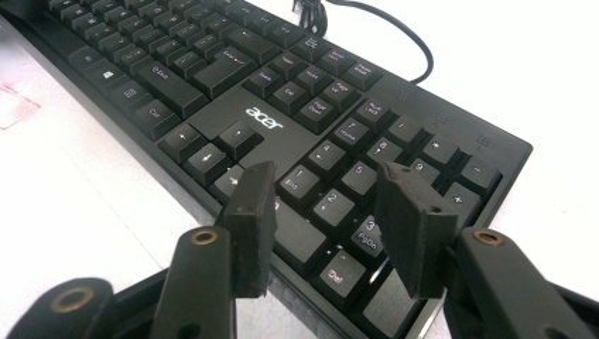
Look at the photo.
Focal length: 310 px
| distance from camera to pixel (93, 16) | 21 cm. |
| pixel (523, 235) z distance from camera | 14 cm. |
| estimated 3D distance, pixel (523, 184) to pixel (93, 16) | 29 cm. |
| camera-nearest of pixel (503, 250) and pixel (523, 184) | Pixel (503, 250). |
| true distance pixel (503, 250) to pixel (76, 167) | 19 cm. |
